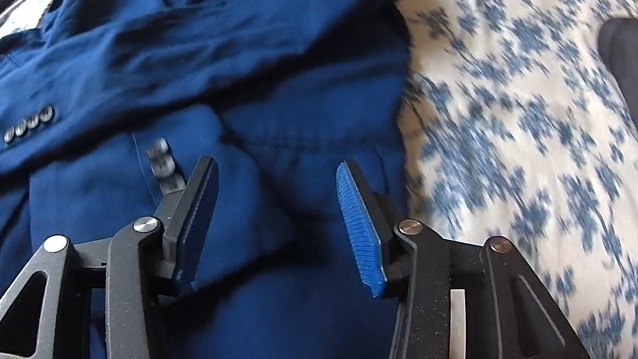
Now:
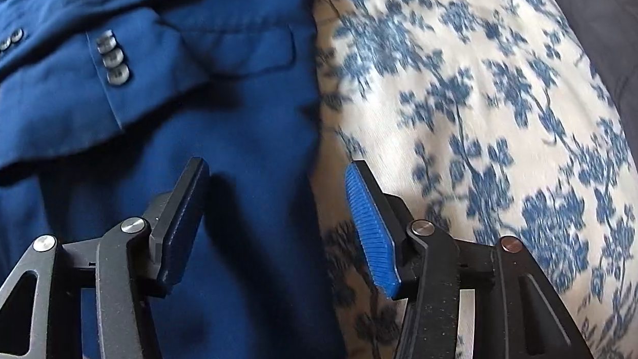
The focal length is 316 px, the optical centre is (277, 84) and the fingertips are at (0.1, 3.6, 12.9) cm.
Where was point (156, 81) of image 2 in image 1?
[232, 231]
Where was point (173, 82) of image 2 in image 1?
[257, 240]
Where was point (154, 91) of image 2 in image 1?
[233, 247]
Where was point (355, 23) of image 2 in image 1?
[441, 137]
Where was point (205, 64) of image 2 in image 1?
[284, 199]
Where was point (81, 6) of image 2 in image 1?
[124, 94]
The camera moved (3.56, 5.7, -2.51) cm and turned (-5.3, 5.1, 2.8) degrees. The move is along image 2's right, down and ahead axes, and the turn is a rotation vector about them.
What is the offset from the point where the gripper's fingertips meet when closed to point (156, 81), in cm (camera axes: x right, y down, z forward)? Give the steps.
Same point in image 1: (232, 231)
Lens distortion: too large to triangulate
Depth by eye: about 15.9 cm
Right of the camera: about -6.4 cm
Down from the camera: about -0.1 cm
Offset = (right, down, depth) - fingertips = (-6.4, -0.1, 15.9) - (0.1, 3.6, 12.9) = (-6.5, -3.7, 3.0) cm
Between the fingers? no
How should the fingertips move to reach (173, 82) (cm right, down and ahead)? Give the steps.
Same point in image 1: (257, 240)
Lens distortion: too large to triangulate
Depth by eye: about 15.7 cm
Right of the camera = (x - centre x) * depth / focal length = (173 - 277) * 15.7 / 316 = -5.2 cm
Down from the camera = (y - centre y) * depth / focal length = (82 - 84) * 15.7 / 316 = -0.1 cm
Offset = (right, down, depth) - fingertips = (-5.2, -0.1, 15.7) - (0.1, 3.6, 12.9) = (-5.3, -3.7, 2.8) cm
Between the fingers? no
